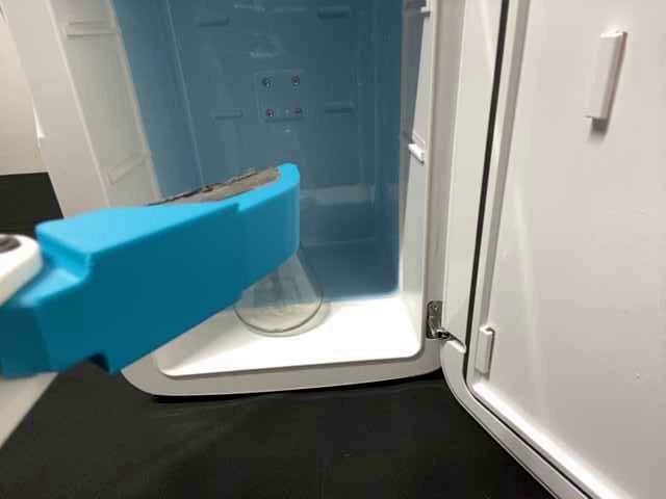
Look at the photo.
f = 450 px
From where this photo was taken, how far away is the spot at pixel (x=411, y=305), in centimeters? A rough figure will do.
39
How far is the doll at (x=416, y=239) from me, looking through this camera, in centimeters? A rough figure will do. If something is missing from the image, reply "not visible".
not visible
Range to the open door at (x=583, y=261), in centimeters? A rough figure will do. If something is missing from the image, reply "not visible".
23
